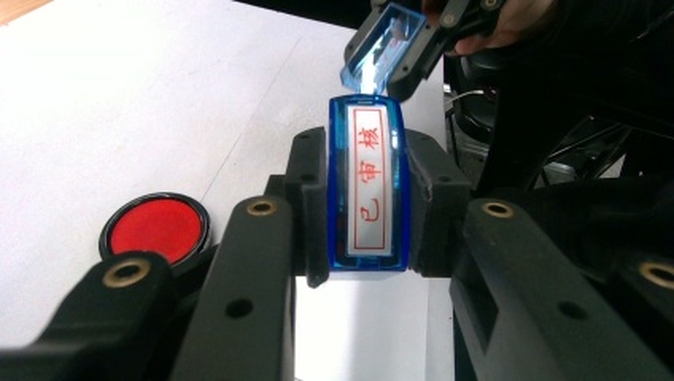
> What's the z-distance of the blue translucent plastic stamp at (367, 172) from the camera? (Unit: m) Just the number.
0.080
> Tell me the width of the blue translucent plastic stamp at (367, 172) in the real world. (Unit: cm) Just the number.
2.0
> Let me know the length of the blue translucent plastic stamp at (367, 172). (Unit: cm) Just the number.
4.3
